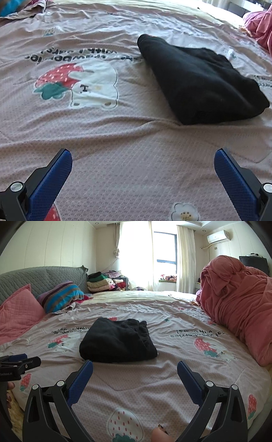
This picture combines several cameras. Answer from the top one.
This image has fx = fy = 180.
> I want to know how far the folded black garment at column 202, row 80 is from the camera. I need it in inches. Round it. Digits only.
9
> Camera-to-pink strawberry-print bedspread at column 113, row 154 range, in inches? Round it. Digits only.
8
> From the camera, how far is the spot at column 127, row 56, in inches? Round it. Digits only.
15
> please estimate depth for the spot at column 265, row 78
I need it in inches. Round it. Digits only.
17
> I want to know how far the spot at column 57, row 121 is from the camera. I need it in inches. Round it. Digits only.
9
